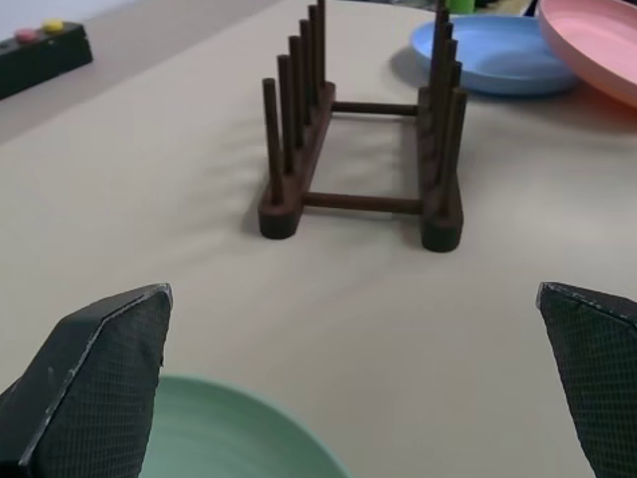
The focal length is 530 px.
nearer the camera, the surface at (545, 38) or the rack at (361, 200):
the rack at (361, 200)
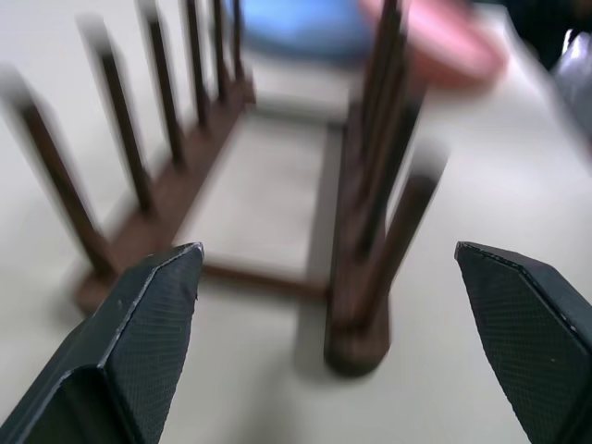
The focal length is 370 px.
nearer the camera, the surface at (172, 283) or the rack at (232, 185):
the surface at (172, 283)
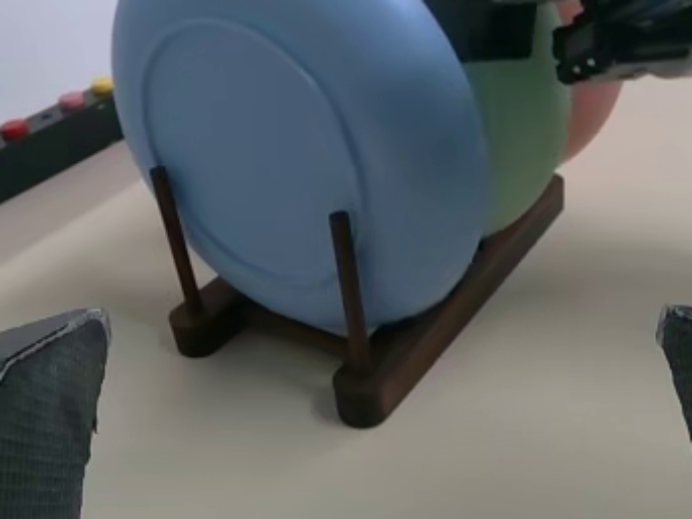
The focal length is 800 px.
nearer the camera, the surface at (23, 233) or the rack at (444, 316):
the rack at (444, 316)
